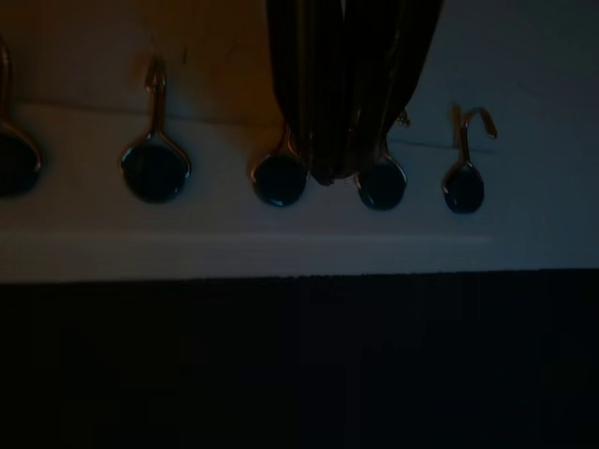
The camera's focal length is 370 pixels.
Depth-wise, which is further back, the point at <317, 296> or the point at <63, 187>?
The point at <317, 296>.
Depth-wise, which is further back, the point at <170, 115> or the point at <316, 304>?
The point at <316, 304>.
Depth-wise, which is further back, the point at <396, 190> or the point at <359, 102>?
The point at <396, 190>.
Could you tell me how far apart the point at <63, 187> and the point at <316, 304> really are?
0.101 m.
What's the camera's distance to the point at <399, 289>?
0.165 m.
dist the point at <170, 115> to the point at <399, 289>?
0.116 m.
